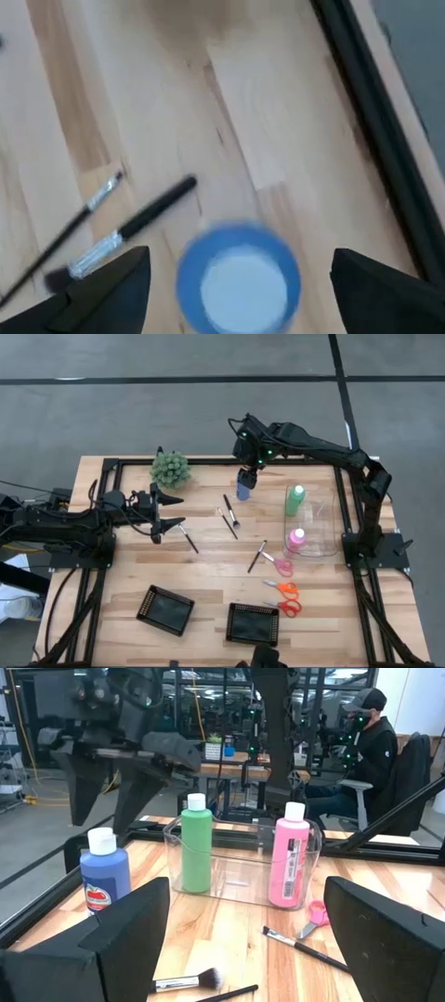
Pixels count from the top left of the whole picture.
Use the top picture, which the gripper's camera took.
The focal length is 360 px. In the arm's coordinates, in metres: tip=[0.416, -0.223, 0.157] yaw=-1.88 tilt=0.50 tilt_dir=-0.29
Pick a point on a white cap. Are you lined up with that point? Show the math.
White cap: at (239, 291)
Where the gripper would land: (241, 262)
Error right in the picture ~ -0.001 m
Error up in the picture ~ -0.009 m
Picture right, in the arm's axes = (cos(yaw), sin(yaw)) = (cos(-1.88), sin(-1.88)) = (-0.304, -0.953)
Picture up, in the arm's axes = (-sin(yaw), cos(yaw)) = (0.953, -0.304)
Move = error right * picture right + error up * picture up = -0.001 * (-0.304, -0.953) + (-0.009) * (0.953, -0.304) = (-0.008, 0.004) m
Target = tip + move = (0.416, -0.223) + (-0.008, 0.004) = (0.408, -0.219) m
Length of the move = sqrt((-0.008)**2 + 0.004**2) = 0.009 m
Lined up (within 0.02 m)? 0.009 < 0.02, so yes
